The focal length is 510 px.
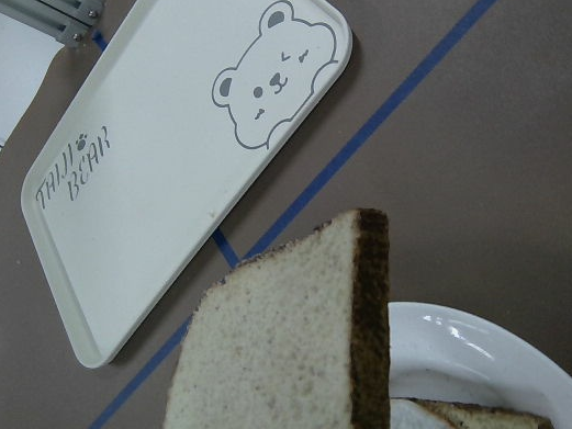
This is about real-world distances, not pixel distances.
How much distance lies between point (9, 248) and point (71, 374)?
7.98 inches

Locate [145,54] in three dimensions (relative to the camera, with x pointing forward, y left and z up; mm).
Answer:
(513, 141, 161)

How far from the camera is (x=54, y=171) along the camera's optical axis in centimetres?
57.8

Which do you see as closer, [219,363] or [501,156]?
[219,363]

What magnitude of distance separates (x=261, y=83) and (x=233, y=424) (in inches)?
12.30

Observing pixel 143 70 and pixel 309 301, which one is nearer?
pixel 309 301

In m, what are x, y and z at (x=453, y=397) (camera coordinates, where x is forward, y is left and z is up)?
(0.259, -0.087, -0.094)

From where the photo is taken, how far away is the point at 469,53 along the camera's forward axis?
310 mm

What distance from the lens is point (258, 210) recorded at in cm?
39.2

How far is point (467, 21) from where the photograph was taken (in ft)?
1.03

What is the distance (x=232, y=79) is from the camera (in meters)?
0.43

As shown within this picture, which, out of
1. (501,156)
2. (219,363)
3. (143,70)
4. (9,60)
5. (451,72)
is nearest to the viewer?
(219,363)

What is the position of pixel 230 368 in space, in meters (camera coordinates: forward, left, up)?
(0.152, 0.016, -0.045)

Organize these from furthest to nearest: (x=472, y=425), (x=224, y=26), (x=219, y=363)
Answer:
1. (x=224, y=26)
2. (x=472, y=425)
3. (x=219, y=363)

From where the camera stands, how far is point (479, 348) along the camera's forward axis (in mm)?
247

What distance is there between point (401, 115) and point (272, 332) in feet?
0.74

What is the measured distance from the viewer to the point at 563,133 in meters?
0.27

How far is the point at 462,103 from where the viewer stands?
308 mm

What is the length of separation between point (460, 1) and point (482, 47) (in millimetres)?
38

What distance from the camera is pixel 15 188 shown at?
0.63 metres

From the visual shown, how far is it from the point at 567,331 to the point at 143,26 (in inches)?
18.54

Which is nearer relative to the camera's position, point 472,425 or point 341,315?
point 341,315

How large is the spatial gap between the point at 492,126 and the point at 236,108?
0.691ft
